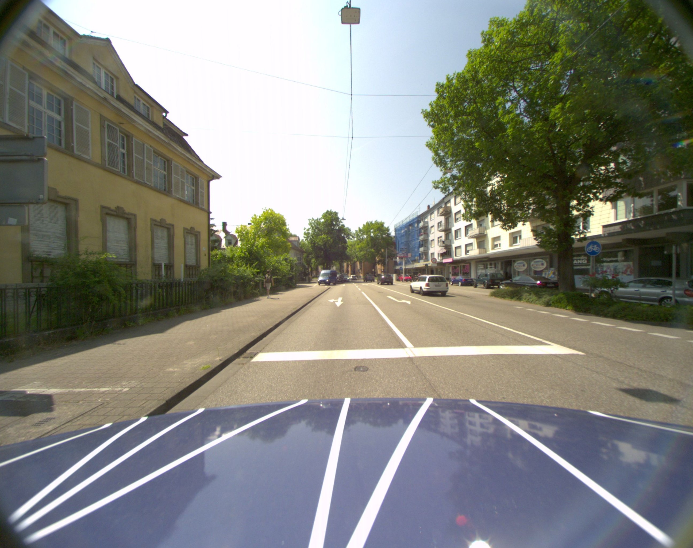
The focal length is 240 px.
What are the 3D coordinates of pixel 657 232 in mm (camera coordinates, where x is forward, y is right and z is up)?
(11775, 14995, 2128)

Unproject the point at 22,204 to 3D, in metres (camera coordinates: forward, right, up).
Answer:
(3.96, -5.30, 1.18)

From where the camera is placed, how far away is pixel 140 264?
11848 millimetres

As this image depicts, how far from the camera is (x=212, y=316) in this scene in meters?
9.49

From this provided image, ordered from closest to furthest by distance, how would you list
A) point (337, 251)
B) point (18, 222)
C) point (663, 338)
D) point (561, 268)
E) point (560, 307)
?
point (18, 222), point (663, 338), point (560, 307), point (561, 268), point (337, 251)

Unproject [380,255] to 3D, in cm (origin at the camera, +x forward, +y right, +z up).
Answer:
(7690, 1023, 655)

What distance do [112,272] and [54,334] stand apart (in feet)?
6.02

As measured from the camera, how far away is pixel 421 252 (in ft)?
182

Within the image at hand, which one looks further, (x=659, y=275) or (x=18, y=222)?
(x=659, y=275)

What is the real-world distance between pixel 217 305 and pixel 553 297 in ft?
51.9

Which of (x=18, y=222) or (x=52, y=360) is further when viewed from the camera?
(x=52, y=360)

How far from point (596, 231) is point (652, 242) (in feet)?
11.3

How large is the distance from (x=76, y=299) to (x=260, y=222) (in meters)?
30.2

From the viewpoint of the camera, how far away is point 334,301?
610 inches

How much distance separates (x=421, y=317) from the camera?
976 centimetres

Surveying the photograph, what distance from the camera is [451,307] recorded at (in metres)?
12.9

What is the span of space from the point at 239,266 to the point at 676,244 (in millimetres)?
25461

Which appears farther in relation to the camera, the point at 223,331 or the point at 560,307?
the point at 560,307

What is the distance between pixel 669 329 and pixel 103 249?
20090 millimetres

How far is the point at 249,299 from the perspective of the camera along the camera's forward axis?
51.0 feet

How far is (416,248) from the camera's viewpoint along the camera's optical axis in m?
61.7

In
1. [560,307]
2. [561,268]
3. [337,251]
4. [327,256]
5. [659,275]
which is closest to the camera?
[560,307]

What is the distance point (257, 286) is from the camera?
1753cm
